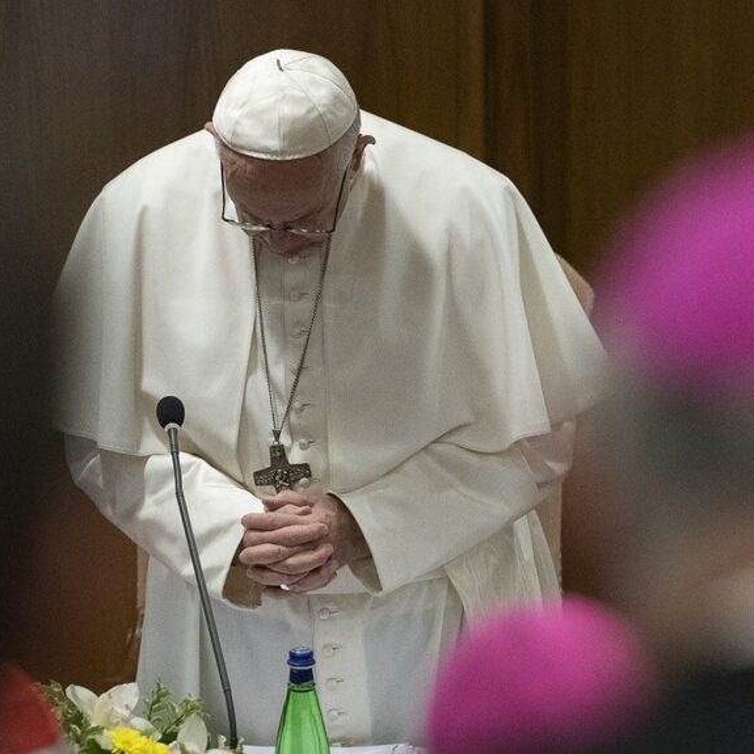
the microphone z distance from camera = 2.52 m.
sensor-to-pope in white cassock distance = 2.93 m.
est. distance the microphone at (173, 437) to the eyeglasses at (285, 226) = 0.38 m.
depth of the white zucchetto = 2.72 m.
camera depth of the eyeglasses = 2.79 m.
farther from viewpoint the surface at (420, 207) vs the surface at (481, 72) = The surface at (481, 72).
